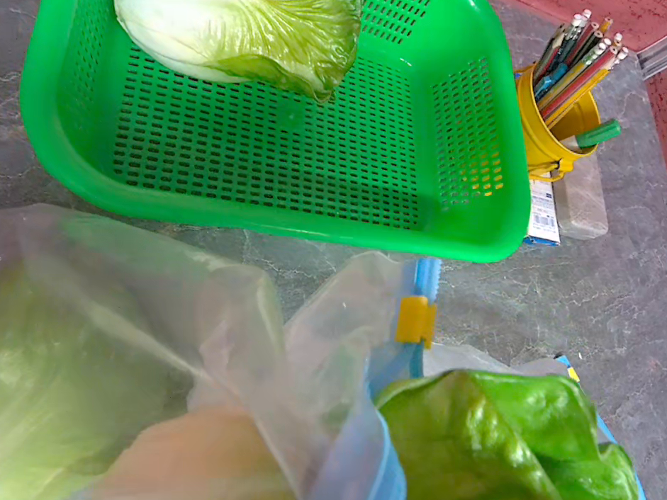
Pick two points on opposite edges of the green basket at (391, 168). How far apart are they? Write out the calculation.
Actual size ≈ 37.2 cm
Opposite edges: (40, 5), (515, 104)
Size in the image = √((515 - 40)² + (104 - 5)²) = 485 px
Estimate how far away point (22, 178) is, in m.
0.326
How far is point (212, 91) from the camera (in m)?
0.405
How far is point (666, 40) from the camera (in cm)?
79.7
